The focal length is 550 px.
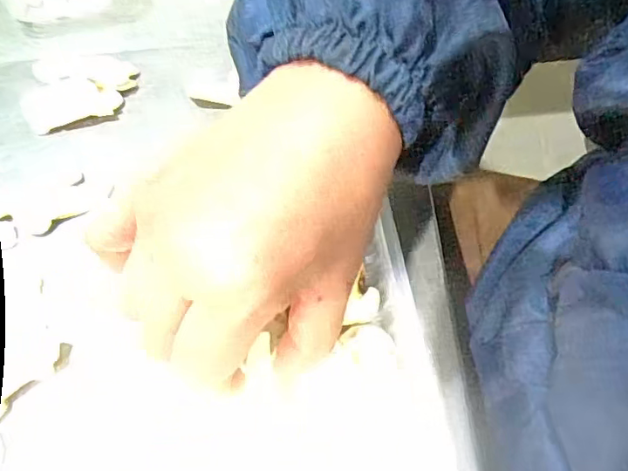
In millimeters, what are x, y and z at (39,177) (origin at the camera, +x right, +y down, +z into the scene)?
(-187, -39, 371)

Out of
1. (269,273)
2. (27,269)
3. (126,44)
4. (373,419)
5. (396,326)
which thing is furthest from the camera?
(126,44)

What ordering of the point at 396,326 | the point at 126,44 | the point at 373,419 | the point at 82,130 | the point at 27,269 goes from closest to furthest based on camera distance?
the point at 373,419, the point at 396,326, the point at 27,269, the point at 82,130, the point at 126,44

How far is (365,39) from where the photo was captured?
18.9 centimetres

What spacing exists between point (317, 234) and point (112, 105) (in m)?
0.280

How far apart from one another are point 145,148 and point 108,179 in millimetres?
34

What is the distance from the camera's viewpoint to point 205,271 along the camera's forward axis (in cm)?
18.5

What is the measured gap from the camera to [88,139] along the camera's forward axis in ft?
1.278

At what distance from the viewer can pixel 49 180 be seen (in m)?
0.369

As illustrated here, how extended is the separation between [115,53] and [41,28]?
92 mm

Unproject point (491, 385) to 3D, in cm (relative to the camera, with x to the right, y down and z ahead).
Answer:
(10.1, 8.5, 30.9)

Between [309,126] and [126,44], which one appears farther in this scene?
[126,44]

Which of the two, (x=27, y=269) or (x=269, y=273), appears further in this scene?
(x=27, y=269)

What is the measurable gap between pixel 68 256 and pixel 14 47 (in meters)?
0.238

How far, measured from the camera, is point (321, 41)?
0.194 m

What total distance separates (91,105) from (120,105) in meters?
0.021

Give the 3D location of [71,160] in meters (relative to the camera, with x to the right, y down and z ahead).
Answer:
(-0.168, -0.052, 0.379)

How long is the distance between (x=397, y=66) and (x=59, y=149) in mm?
286

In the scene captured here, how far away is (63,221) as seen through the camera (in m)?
0.350

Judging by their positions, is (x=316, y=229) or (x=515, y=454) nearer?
(x=316, y=229)

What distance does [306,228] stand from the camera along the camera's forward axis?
0.605 feet

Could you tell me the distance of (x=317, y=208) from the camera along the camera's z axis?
0.610 ft

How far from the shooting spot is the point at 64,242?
343mm
